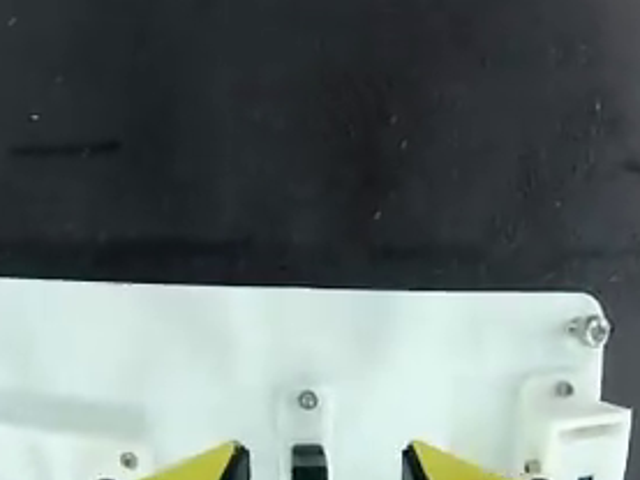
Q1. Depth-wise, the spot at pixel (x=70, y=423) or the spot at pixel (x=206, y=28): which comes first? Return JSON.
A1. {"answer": "spot at pixel (x=70, y=423)"}

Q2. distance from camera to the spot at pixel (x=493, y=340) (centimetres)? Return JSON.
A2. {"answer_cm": 13.2}

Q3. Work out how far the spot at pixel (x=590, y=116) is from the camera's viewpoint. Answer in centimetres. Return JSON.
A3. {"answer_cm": 15.1}

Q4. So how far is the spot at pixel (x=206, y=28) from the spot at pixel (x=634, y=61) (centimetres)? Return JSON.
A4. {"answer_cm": 16.0}

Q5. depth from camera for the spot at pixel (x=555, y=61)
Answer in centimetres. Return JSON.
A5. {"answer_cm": 15.2}

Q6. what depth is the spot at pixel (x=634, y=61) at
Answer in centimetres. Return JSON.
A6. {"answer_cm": 15.5}

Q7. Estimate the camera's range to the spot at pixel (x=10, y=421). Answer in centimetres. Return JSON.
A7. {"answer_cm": 12.1}

